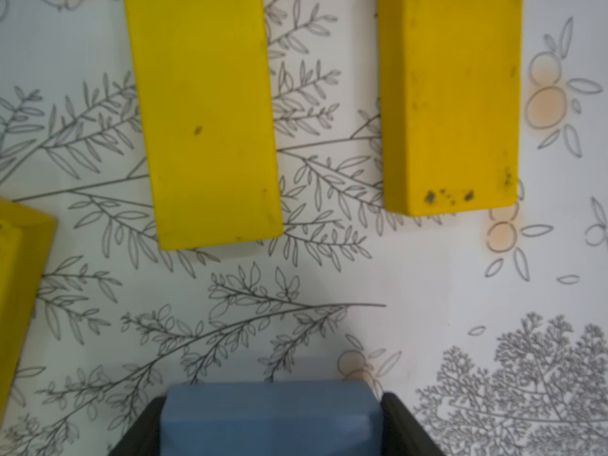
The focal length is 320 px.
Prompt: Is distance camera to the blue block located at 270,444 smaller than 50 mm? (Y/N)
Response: N

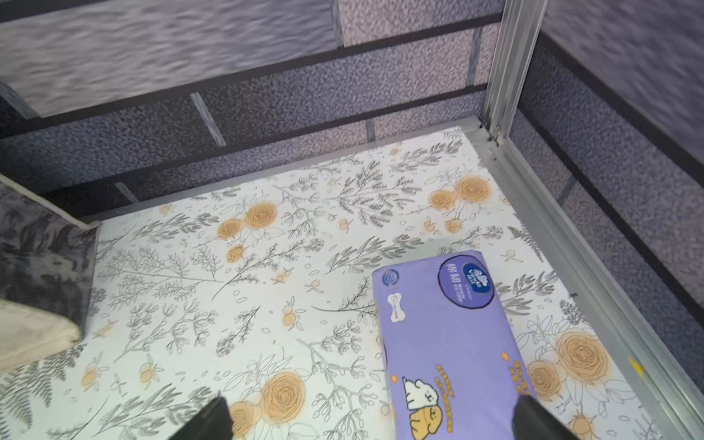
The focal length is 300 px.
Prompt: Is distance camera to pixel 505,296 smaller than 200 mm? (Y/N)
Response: N

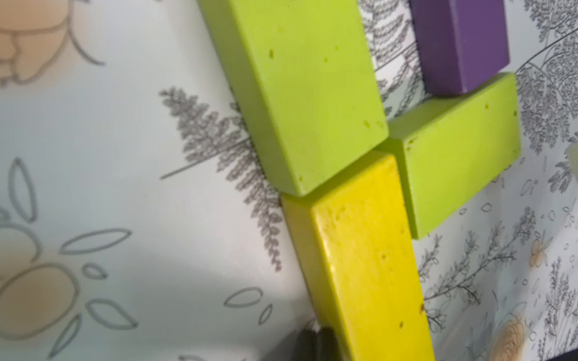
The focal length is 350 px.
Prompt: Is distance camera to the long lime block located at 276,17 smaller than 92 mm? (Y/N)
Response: Y

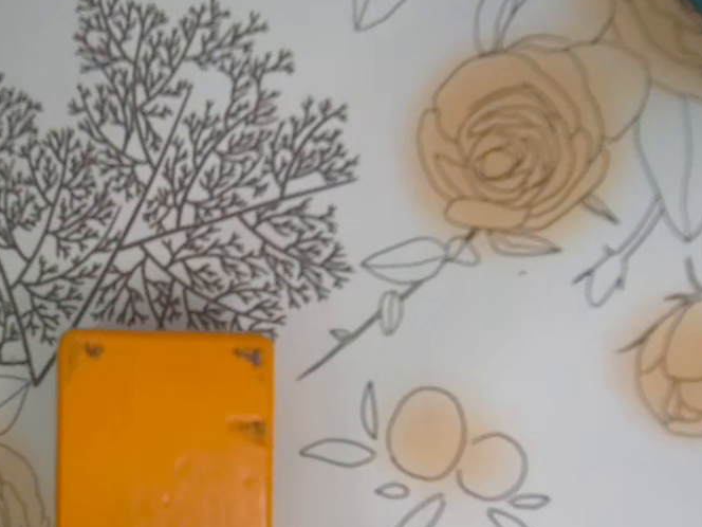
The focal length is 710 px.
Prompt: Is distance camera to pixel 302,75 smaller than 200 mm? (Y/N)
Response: Y

